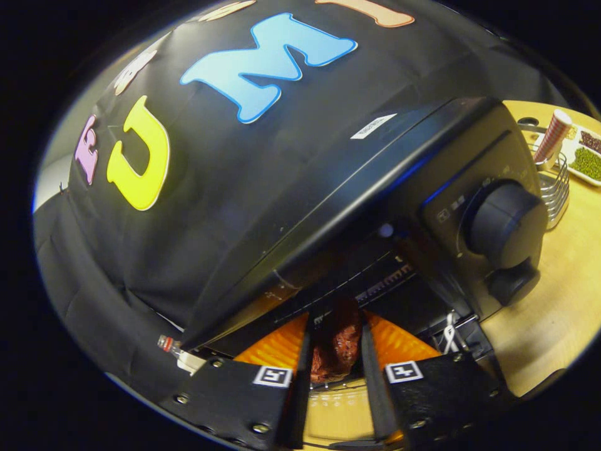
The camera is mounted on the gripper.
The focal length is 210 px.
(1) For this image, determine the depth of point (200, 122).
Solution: 34.9 centimetres.
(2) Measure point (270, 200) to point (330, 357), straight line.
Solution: 36.8 centimetres.
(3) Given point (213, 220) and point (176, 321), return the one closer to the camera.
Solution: Point (213, 220).
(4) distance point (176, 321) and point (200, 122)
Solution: 73.8 centimetres.
